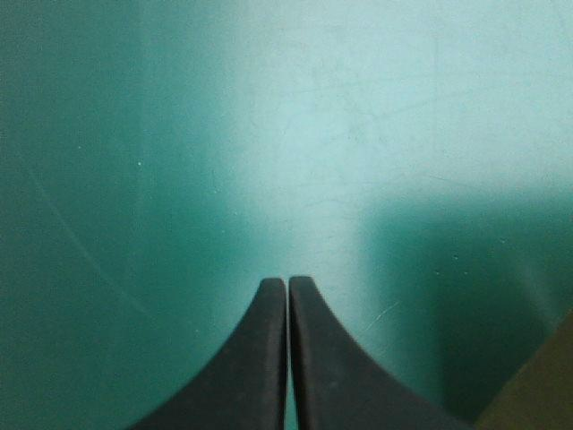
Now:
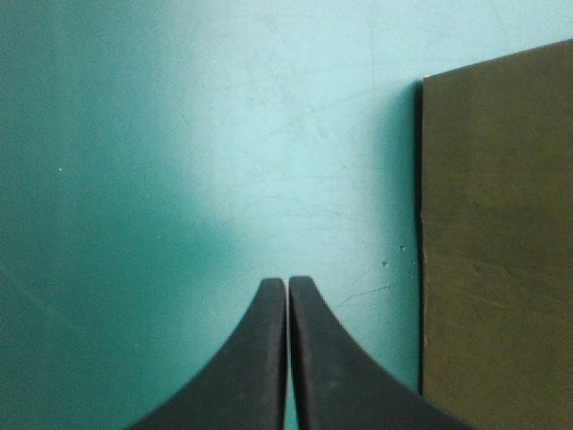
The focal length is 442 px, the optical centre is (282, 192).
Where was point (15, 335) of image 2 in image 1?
[91, 314]
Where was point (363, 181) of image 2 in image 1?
[419, 189]
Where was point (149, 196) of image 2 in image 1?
[216, 193]
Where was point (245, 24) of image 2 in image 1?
[314, 34]
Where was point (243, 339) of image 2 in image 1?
on the gripper
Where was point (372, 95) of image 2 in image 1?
[434, 105]
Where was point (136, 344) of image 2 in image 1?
[197, 330]
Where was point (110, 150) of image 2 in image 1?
[184, 148]
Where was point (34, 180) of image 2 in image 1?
[116, 173]
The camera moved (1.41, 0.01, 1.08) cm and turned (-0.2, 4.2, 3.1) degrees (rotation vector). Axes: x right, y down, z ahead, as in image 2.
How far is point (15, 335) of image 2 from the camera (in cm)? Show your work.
Match in image 1: (91, 314)
Lens distortion: small
With the camera's turn undone = (91, 314) rotated by (0.2, -4.2, -3.1) degrees = (59, 328)
Parallax in x = 59 − 15 = 44 px
Pixels from centre = 59 − 282 = -223 px
Depth = (focal length × move right − pixels from centre × move ahead) / parallax = (442 × 1.41 − (-223) × 1.08) / 44 = (623.22 − (-240.84)) / 44 = 864.06 / 44 = 19.6 cm
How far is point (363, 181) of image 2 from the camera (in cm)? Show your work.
Match in image 1: (419, 189)
Lens distortion: small
With the camera's turn undone = (419, 189) rotated by (0.2, -4.2, -3.1) degrees = (384, 181)
Parallax in x = 384 − 363 = 21 px
Pixels from centre = 384 − 282 = 102 px
Depth = (focal length × move right − pixels from centre × move ahead) / parallax = (442 × 1.41 − 102 × 1.08) / 21 = (623.22 − 110.16) / 21 = 513.06 / 21 = 24.4 cm
